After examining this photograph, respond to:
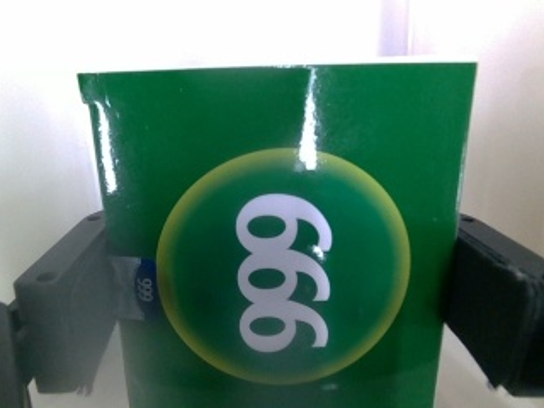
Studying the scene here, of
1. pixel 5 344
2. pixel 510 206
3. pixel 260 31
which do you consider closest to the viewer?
pixel 5 344

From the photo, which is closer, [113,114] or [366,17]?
[113,114]

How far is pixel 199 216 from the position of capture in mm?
72

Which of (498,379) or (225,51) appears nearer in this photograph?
(498,379)

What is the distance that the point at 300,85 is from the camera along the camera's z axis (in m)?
0.067

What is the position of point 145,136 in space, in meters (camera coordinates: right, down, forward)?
(-0.024, -0.013, 0.069)

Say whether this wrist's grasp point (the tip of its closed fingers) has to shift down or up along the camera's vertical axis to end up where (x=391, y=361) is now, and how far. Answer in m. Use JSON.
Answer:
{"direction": "down", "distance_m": 0.028}

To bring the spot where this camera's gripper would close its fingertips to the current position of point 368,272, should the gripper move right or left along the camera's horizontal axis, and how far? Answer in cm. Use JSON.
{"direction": "right", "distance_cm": 2.0}

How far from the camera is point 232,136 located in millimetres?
69

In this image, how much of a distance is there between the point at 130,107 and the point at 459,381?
0.244 metres

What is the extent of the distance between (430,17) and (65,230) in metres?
0.207

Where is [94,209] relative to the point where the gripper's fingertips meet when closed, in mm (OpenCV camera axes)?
(-92, -3, 73)

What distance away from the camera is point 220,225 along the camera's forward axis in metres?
0.073

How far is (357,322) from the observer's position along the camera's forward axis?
0.262ft

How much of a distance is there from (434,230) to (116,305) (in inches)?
2.74

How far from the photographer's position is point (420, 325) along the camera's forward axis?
0.083 m

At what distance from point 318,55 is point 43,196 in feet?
0.509

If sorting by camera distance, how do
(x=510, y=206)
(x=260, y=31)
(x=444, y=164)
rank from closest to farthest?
(x=444, y=164), (x=260, y=31), (x=510, y=206)

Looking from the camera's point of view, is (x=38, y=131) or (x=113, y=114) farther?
(x=38, y=131)

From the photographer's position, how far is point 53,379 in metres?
0.064

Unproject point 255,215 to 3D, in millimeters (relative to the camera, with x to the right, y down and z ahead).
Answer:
(-3, 2, 72)

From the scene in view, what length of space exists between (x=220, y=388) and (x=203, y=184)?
0.047 meters

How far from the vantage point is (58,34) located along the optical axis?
0.164 metres

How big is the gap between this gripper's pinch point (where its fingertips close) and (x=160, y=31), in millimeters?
116

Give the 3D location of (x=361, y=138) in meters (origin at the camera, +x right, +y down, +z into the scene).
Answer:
(0.017, -0.012, 0.071)

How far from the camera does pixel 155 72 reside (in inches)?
2.58

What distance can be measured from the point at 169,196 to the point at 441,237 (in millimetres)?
56
